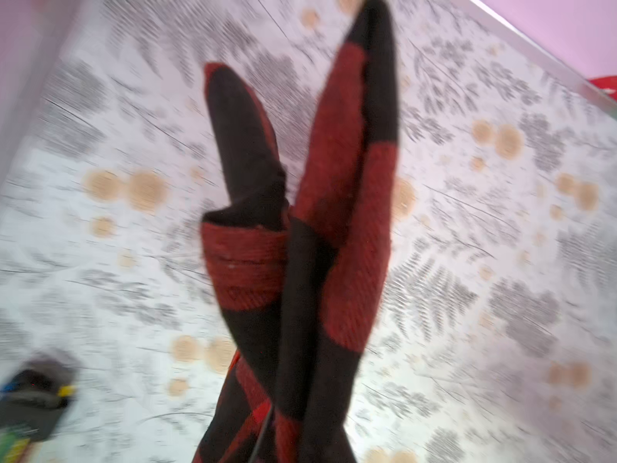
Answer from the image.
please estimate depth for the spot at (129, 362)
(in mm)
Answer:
256 millimeters
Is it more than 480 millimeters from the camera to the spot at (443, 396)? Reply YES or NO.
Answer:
NO
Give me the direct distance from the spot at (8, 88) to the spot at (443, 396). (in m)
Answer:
0.556 meters
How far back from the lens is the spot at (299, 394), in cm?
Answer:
6.3 centimeters
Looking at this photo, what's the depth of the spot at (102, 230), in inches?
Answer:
9.8 inches
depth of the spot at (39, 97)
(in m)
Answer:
0.237 meters
